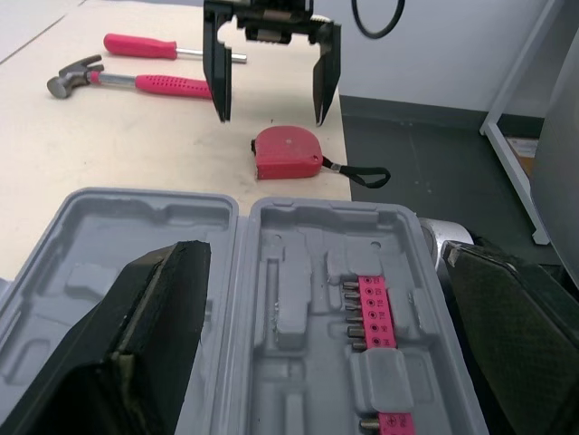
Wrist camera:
* **est. distance the surface at (199, 122) to the surface at (545, 277) (metres):** 0.332
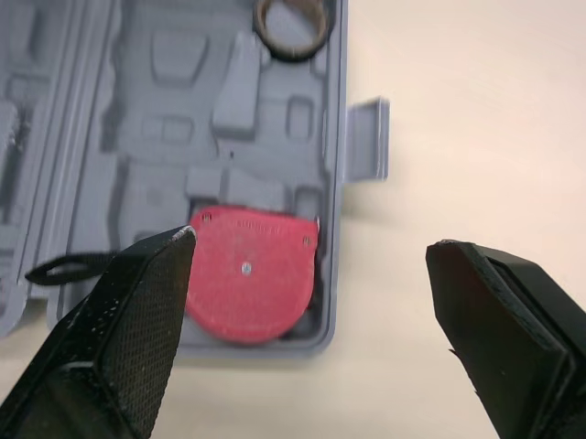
* **est. distance the surface at (63, 207) to the surface at (296, 366) (metres):** 0.127
